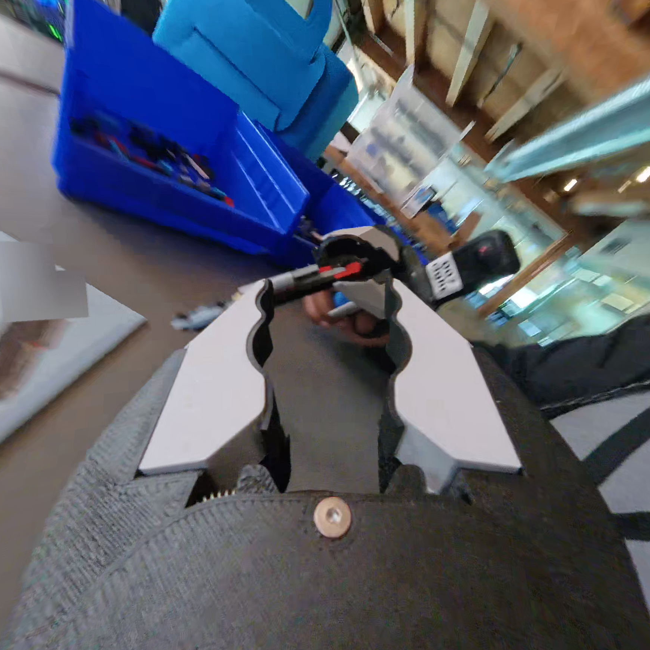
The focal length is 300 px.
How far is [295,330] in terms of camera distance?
0.327 metres

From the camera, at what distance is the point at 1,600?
0.104 m

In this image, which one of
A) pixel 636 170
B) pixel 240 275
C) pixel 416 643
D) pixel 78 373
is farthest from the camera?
pixel 636 170

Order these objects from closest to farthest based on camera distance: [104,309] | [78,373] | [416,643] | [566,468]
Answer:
[416,643], [566,468], [78,373], [104,309]

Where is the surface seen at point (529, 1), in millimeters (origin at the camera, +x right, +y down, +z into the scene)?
(1829, -2909, 2527)

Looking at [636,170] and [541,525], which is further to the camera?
[636,170]

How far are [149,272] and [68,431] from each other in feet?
0.462

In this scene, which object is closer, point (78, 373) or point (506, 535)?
point (506, 535)

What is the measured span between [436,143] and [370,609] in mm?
1905

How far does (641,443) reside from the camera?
0.651 ft

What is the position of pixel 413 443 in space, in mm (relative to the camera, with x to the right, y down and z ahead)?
(20, 26, 69)

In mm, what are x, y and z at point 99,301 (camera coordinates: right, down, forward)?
(-146, -17, 198)

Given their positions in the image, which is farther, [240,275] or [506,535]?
[240,275]

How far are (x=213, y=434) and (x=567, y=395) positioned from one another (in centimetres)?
37.1

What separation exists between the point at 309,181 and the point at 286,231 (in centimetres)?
32.6

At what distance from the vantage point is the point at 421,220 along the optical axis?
1.572 m

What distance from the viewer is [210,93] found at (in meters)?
0.445

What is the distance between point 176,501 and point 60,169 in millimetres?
272

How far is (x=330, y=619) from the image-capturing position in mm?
42

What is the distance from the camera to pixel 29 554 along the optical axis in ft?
0.373

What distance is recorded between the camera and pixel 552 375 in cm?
33.6

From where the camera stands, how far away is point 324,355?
33.0 centimetres

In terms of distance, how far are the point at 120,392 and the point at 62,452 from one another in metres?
0.038
